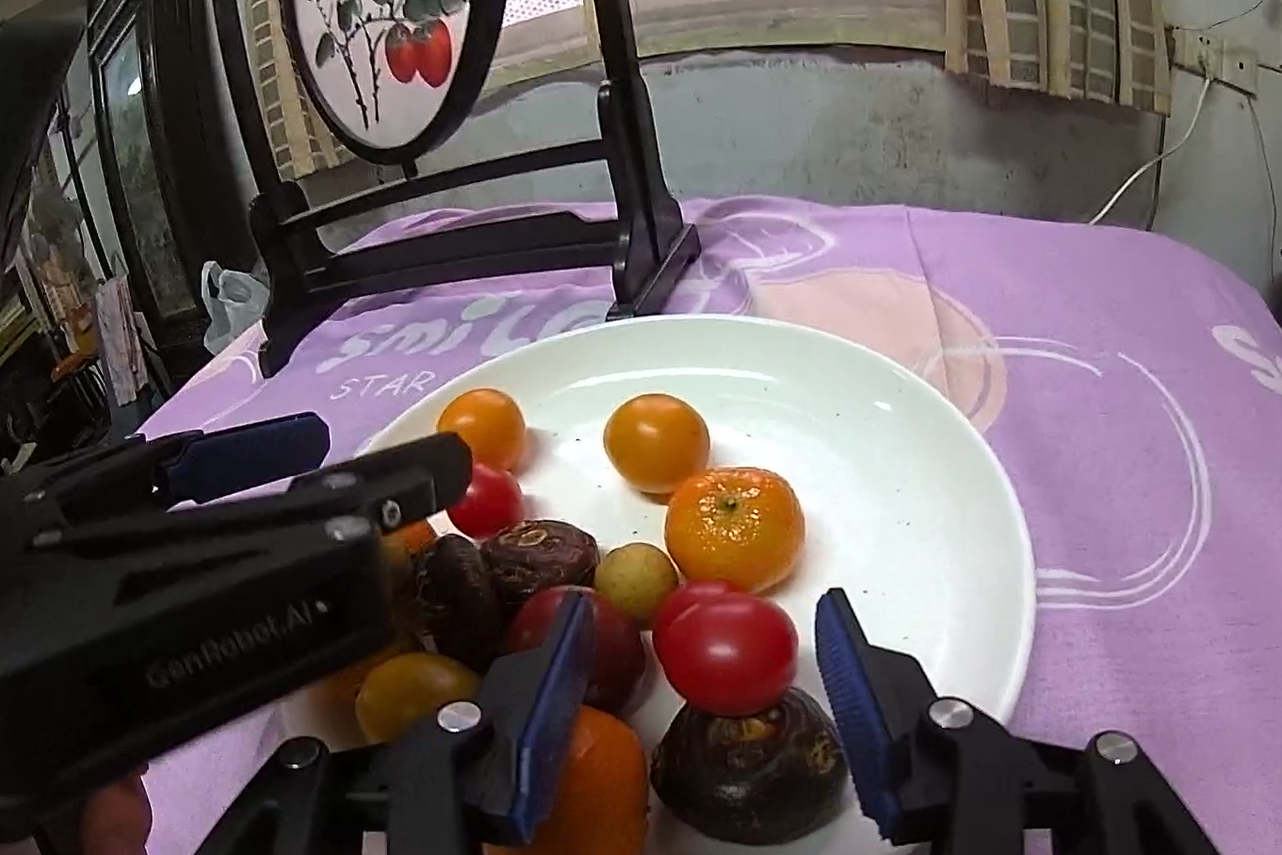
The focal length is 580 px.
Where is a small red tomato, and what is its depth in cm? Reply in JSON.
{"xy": [728, 652], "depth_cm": 11.8}
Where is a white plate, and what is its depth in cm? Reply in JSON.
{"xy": [912, 508], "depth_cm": 18.9}
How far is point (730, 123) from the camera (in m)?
0.820
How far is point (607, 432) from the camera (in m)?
0.216
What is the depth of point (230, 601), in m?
0.055
